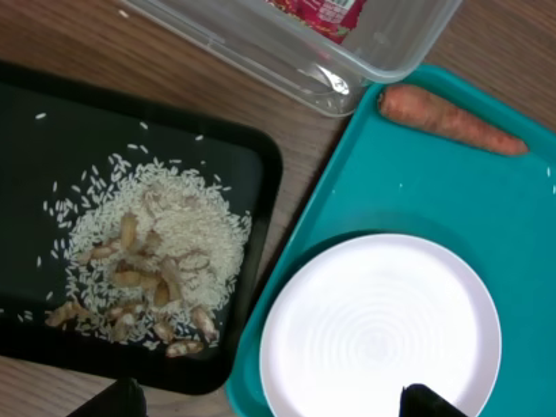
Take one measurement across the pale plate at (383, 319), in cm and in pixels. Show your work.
Real size ≈ 18.6 cm
Edge pixels: (276, 415), (481, 281)
Size in the image = √((481 − 276)² + (415 − 281)²) = 245 px
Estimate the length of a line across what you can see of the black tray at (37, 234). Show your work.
Real size ≈ 19.8 cm
Edge pixels: (9, 355), (74, 81)
Size in the image = √((74 − 9)² + (355 − 81)²) = 282 px
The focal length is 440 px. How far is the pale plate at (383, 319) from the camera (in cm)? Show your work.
Depth = focal length × real size / size in the image = 440 × 18.6 / 245 = 33.4 cm
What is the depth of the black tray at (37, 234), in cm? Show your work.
Depth = focal length × real size / size in the image = 440 × 19.8 / 282 = 30.9 cm
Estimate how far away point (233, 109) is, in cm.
32.1
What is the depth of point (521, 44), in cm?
33.2
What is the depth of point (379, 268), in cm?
33.6
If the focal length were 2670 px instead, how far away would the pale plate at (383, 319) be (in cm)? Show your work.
Depth = focal length × real size / size in the image = 2670 × 18.6 / 245 = 202.7 cm
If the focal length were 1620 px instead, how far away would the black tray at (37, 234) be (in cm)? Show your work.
Depth = focal length × real size / size in the image = 1620 × 19.8 / 282 = 113.7 cm
